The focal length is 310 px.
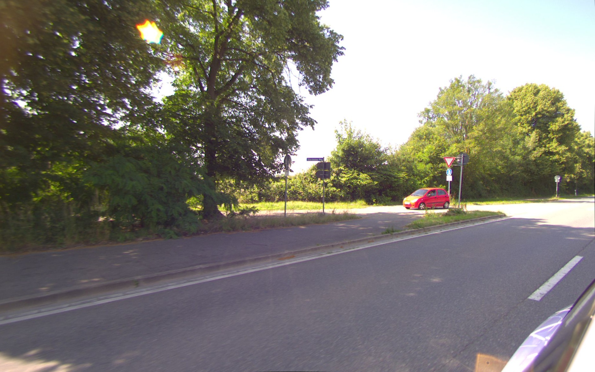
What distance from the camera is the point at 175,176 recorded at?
9021mm

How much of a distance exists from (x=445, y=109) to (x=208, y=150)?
2971 centimetres

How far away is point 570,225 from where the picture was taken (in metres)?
11.7

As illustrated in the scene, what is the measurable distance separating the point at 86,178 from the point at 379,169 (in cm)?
2524

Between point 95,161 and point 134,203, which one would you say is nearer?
point 134,203

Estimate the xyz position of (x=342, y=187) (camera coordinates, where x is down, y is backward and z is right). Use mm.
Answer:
(413, -26522, 4196)

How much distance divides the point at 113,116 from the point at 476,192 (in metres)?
36.3

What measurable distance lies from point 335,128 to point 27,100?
21.6m

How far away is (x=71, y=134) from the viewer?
312 inches

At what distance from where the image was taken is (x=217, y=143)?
35.5 ft

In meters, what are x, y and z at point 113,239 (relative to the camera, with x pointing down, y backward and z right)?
(1.26, -7.13, -4.17)

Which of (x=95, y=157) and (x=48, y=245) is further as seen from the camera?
(x=95, y=157)

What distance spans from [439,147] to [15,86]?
3316 centimetres

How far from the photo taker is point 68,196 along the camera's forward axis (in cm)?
857

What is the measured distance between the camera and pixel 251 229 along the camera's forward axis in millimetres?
9480

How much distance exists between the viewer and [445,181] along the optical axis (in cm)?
3272

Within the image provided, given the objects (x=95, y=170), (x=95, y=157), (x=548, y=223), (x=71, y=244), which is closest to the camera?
(x=71, y=244)

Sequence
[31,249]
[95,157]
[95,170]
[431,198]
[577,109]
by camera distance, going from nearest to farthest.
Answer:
[31,249] < [95,170] < [95,157] < [431,198] < [577,109]

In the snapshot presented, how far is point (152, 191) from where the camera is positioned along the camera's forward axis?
8288mm

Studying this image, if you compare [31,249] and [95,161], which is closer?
[31,249]

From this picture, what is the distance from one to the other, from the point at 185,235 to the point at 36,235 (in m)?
3.10

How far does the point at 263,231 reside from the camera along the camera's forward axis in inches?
362

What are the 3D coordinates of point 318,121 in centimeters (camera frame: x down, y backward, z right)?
(-243, -1278, 102)
